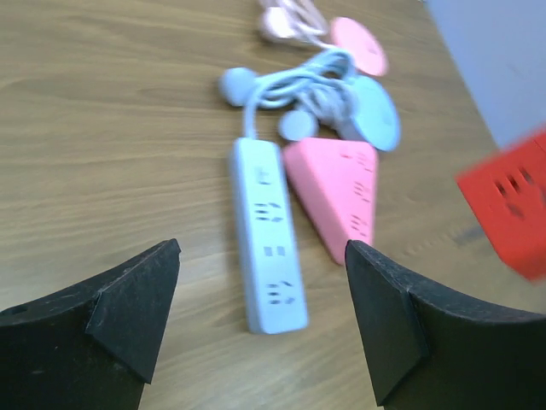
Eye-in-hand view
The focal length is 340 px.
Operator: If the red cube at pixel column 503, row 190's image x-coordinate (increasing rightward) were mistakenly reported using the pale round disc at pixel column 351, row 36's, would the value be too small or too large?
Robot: too small
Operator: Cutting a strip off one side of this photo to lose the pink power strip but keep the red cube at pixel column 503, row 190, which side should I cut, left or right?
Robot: left
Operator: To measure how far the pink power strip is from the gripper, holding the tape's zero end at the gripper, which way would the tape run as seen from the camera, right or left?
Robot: right
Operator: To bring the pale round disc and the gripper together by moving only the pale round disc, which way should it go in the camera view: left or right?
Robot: left
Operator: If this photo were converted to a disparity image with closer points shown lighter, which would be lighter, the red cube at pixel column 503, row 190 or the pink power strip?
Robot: the red cube
